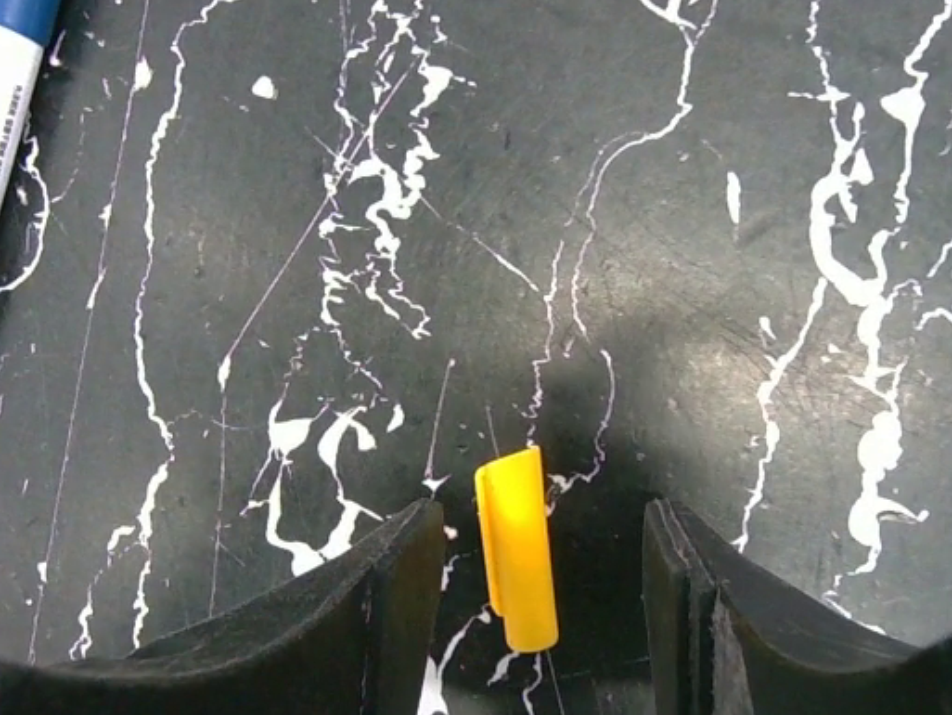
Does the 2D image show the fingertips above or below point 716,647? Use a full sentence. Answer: The fingertips appear above point 716,647 in the 2D image.
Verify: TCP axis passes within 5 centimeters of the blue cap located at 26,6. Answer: No.
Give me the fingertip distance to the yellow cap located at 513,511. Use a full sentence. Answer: The gap between the jaw tips and the yellow cap located at 513,511 is about 0.6 centimeters.
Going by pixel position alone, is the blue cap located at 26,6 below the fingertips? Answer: No.
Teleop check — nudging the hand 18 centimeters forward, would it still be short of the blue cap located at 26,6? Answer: No.
